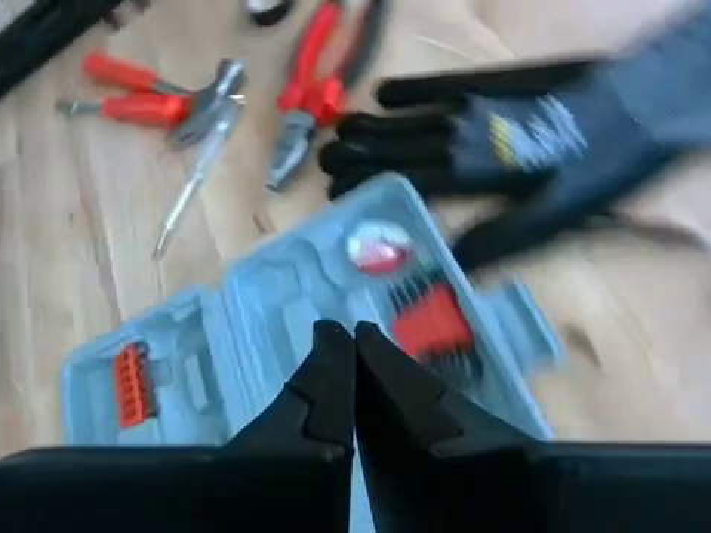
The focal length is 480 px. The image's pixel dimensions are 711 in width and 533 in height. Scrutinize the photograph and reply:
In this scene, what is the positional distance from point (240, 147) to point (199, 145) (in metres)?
0.038

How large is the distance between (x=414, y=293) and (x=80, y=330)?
0.811 feet

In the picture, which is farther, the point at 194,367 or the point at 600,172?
the point at 194,367

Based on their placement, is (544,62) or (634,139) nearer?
(634,139)

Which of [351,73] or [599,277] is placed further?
[351,73]

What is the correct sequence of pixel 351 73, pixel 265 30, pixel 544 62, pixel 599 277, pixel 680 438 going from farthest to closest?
pixel 265 30 > pixel 351 73 > pixel 544 62 > pixel 599 277 > pixel 680 438

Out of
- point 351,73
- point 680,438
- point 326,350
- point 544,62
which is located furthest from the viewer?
point 351,73

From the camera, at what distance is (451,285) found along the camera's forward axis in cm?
23.7

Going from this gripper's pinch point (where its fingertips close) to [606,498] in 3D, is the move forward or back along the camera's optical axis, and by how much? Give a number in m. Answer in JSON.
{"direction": "back", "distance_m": 0.073}

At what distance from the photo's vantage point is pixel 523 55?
0.945ft

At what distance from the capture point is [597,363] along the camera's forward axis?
0.223 metres

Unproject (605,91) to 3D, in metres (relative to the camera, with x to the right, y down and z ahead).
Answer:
(0.122, -0.086, 0.247)

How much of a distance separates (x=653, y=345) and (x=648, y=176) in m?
0.077

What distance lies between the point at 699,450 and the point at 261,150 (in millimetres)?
321

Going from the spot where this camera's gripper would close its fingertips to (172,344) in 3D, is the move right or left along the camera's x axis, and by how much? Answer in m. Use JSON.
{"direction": "left", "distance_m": 0.113}

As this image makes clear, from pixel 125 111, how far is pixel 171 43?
80mm

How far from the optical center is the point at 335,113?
0.306 metres

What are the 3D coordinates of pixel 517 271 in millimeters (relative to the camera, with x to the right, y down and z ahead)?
(80, 3, 247)

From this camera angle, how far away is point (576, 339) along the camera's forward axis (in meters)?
0.229

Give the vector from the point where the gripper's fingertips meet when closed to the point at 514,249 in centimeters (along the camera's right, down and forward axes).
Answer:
(7.6, -2.7, 13.0)

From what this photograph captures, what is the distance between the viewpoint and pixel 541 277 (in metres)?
0.243

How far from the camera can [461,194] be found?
0.866 ft

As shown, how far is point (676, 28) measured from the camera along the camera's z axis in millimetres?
241

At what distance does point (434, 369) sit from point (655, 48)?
187 millimetres

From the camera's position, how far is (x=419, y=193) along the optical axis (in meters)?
0.268

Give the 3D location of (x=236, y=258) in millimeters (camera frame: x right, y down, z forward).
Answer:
(-78, -5, 307)

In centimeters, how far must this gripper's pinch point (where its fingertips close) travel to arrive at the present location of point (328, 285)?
15.9
